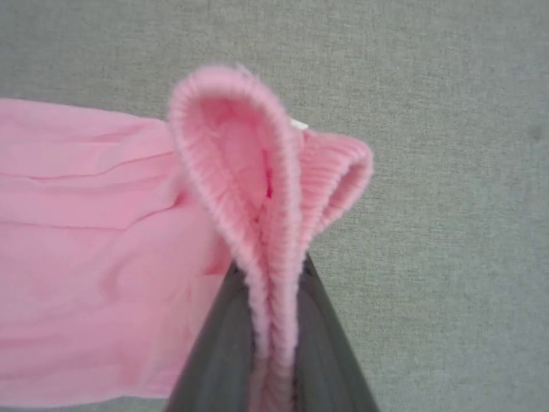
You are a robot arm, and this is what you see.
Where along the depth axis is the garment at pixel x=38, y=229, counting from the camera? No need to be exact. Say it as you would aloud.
Thirteen centimetres
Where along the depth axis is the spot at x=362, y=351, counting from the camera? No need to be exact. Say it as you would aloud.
Fifteen centimetres
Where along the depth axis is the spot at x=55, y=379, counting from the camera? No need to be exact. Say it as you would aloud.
Thirteen centimetres
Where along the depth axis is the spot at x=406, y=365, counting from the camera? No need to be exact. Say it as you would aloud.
Fifteen centimetres
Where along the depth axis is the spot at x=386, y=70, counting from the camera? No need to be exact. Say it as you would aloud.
Sixteen centimetres
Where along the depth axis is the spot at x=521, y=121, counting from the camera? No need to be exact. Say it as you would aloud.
Sixteen centimetres
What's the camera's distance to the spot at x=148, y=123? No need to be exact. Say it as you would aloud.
Fourteen centimetres
